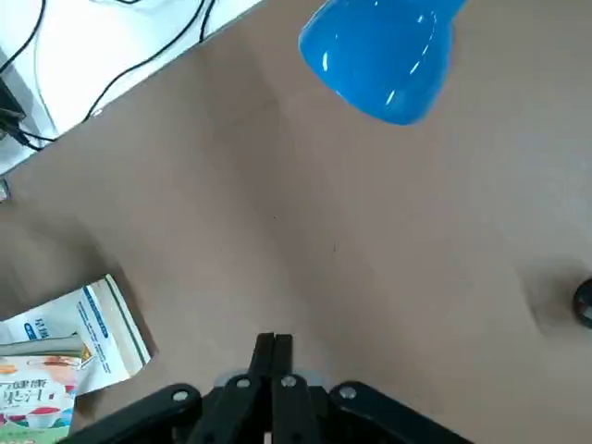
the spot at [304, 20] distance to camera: 20.5 inches.
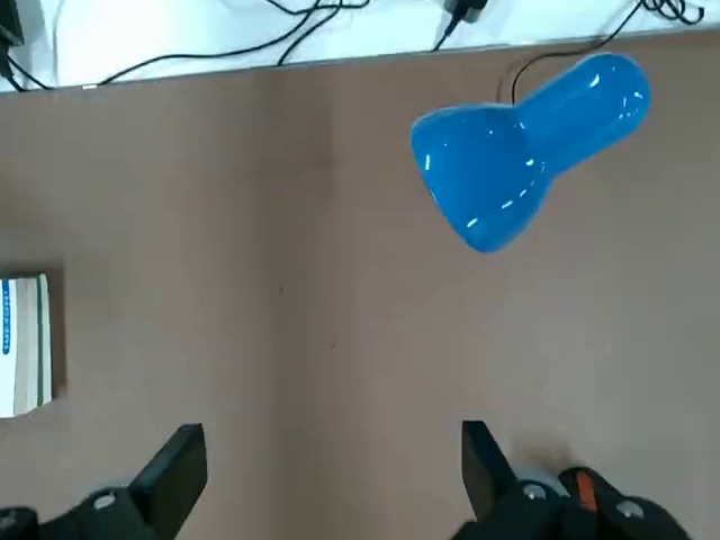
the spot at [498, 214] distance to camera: 11.0 inches.
